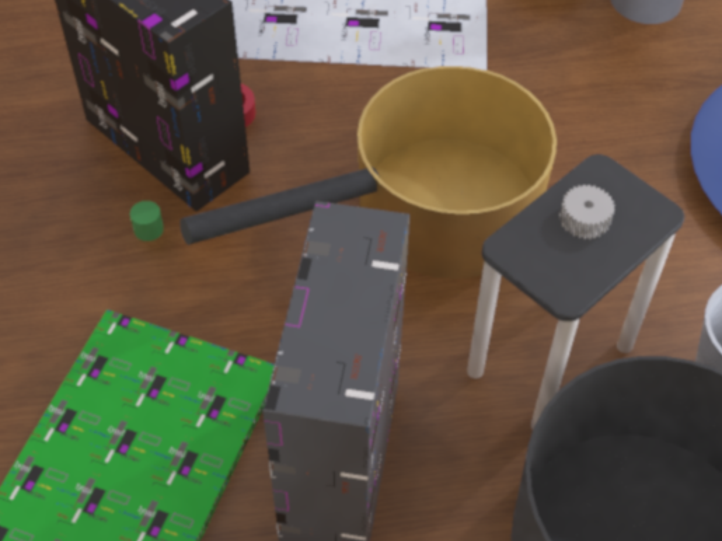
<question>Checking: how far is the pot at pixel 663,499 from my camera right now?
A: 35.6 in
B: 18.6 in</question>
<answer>A</answer>
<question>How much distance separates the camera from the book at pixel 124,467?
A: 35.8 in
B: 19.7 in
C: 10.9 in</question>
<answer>A</answer>
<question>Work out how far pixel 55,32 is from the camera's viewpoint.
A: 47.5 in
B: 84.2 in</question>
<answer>A</answer>
